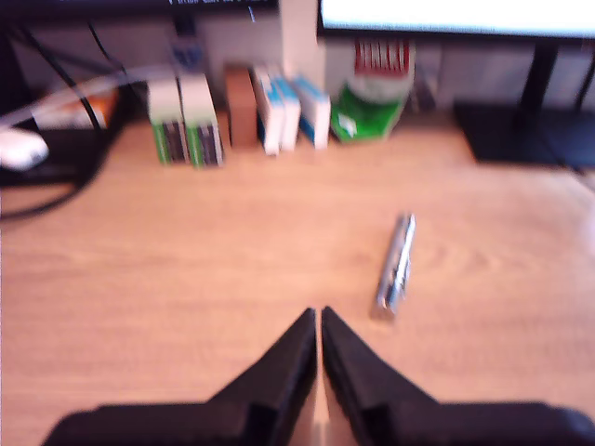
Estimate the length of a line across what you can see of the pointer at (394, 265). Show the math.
Physical size ~ 1.9 cm
Edges: (384, 263), (410, 269)
Apparent size = sqrt((410 - 384)**2 + (269 - 263)**2) = 27 px
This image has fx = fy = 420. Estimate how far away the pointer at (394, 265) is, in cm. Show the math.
Depth = focal length * physical size / apparent size = 420 * 1.9 / 27 = 29.6 cm
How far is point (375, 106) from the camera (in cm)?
52.8
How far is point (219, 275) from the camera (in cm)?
30.9
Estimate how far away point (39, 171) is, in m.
0.395
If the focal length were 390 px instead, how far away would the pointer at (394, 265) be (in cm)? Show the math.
Depth = focal length * physical size / apparent size = 390 * 1.9 / 27 = 27.4 cm
